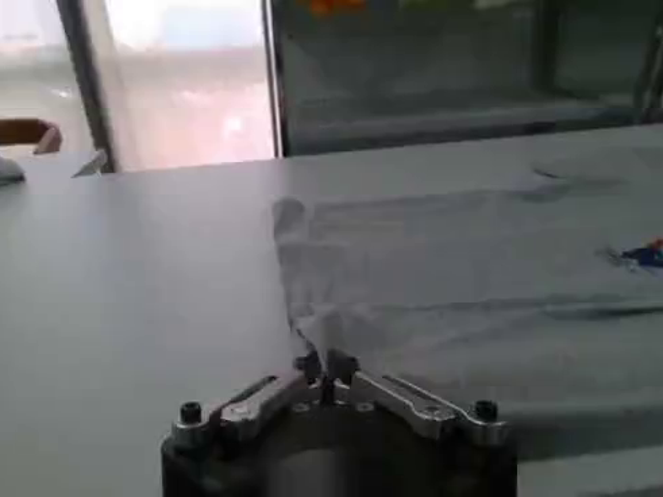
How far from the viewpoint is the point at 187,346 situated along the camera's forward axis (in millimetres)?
297

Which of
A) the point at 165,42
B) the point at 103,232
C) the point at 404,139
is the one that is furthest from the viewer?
the point at 165,42

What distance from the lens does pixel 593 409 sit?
226mm

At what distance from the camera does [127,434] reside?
0.765ft

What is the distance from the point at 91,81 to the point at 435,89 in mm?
1273

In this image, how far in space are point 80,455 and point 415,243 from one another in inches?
11.77

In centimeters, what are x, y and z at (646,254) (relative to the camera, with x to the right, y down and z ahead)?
(24.3, 0.5, 36.6)

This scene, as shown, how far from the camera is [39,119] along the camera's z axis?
59.22 inches

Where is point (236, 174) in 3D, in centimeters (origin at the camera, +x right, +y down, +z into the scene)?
(-13.6, -10.5, 62.7)

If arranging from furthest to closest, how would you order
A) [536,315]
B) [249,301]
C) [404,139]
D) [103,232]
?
[404,139]
[103,232]
[249,301]
[536,315]

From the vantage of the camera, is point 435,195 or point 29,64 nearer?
point 435,195

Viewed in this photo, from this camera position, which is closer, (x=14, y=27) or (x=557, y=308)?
(x=557, y=308)

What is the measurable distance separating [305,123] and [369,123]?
17.8cm

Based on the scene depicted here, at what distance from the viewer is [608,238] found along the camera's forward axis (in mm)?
395

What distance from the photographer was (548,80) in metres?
1.557

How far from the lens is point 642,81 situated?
121.2 cm

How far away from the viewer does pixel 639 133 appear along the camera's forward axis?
0.744 metres

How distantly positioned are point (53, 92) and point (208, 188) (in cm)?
147.2

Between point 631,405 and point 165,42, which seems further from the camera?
point 165,42

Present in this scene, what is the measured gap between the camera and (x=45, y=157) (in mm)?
785

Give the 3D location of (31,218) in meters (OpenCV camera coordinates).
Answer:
(-0.372, -0.038, 0.520)

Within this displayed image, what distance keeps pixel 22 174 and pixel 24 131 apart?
1.099 meters

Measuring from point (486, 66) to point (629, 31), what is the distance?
1.435 ft
